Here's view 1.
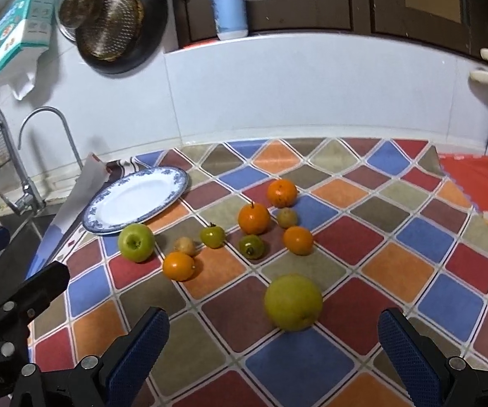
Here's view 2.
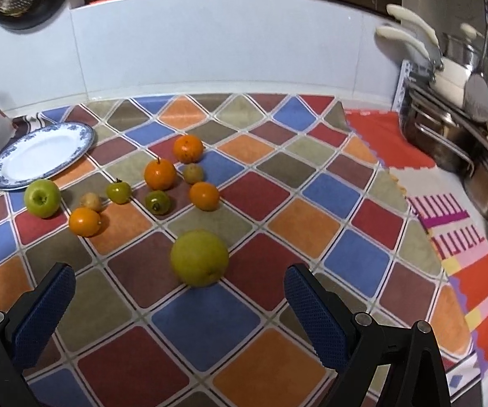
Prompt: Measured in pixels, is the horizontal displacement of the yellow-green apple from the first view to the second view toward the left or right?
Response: left

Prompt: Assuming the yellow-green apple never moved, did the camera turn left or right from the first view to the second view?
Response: right

